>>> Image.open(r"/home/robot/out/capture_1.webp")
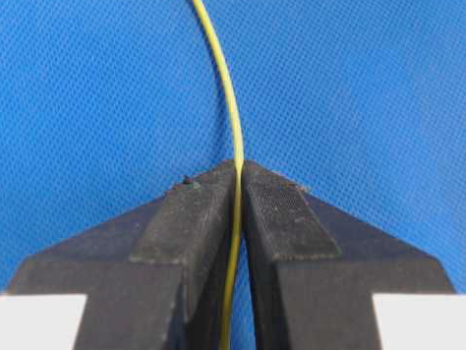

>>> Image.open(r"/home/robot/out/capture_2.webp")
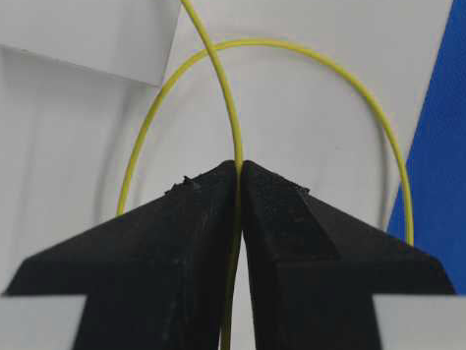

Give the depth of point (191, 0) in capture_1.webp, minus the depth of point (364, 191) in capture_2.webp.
-68 mm

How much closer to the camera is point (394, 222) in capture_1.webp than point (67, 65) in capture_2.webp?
53 mm

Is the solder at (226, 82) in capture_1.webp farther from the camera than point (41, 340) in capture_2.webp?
yes

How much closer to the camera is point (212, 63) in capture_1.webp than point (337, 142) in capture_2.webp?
66 mm

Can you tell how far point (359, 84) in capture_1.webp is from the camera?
about 153 mm

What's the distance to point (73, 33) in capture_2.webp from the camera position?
about 184 mm

